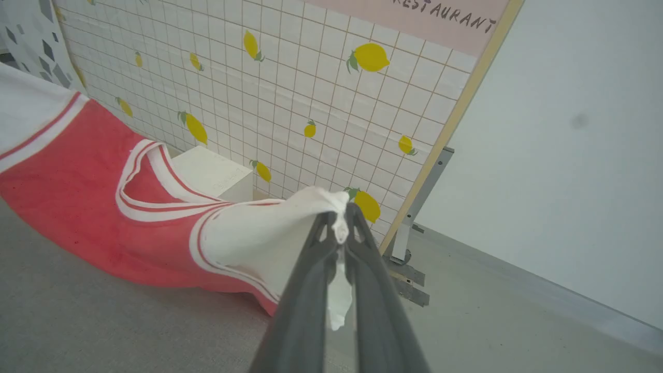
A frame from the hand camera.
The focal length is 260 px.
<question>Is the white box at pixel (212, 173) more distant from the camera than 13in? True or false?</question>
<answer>True.</answer>
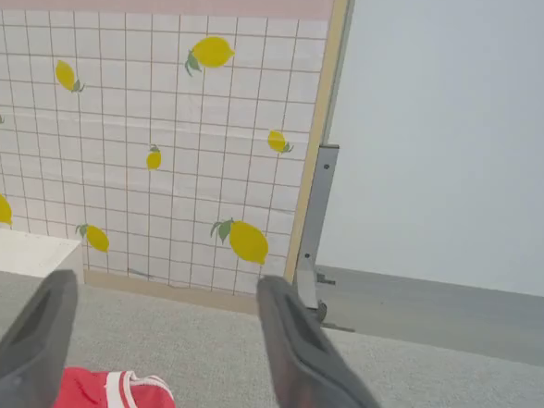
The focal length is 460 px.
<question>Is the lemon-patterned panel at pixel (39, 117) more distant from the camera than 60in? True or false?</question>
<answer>False.</answer>
